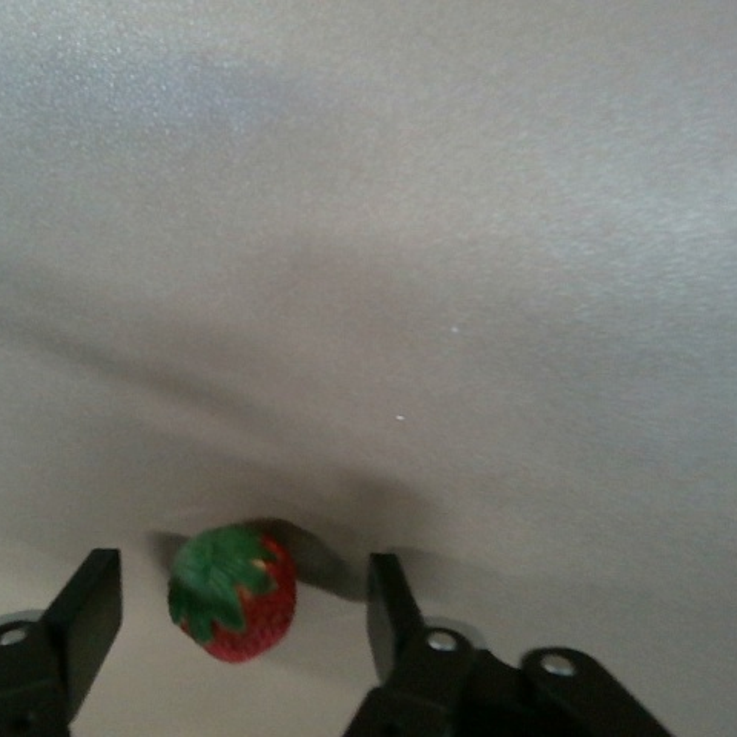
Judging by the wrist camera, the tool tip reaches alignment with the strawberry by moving up.
